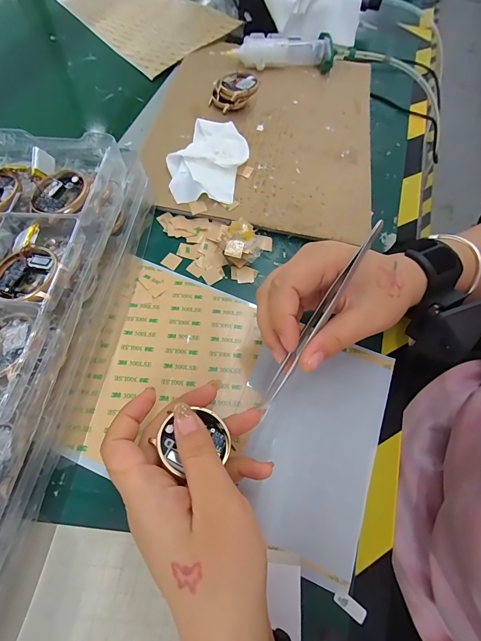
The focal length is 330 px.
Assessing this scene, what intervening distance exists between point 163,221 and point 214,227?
0.05 meters

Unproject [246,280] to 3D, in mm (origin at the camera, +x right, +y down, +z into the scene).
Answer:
(4, -37, 303)

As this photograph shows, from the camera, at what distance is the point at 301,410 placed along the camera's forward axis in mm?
256

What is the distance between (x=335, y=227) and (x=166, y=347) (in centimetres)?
20.4

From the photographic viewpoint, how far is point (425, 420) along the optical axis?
0.34 meters

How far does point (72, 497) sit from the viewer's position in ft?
0.69

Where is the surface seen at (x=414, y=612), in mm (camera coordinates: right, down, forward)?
(157, 266, 305)

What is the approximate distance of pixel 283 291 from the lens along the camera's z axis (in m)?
0.20

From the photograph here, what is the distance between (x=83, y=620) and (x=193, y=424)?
0.13 meters

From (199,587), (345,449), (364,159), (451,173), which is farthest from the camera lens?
(451,173)

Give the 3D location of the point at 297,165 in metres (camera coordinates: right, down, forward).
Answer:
(0.060, -0.170, 0.364)

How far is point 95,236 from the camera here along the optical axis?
0.25 meters

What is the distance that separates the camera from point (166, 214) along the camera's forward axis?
327 millimetres

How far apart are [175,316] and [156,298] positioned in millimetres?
25

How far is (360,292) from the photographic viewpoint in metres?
0.21

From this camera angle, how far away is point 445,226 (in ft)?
4.73

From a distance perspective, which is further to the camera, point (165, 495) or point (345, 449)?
point (345, 449)

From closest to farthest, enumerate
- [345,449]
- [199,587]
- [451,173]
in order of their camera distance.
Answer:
[199,587], [345,449], [451,173]

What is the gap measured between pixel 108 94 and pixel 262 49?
0.681 feet

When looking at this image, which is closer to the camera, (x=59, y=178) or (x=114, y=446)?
(x=114, y=446)

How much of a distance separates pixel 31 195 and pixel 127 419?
0.18 meters

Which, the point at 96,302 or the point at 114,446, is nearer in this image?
the point at 114,446

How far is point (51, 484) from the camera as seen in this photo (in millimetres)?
211
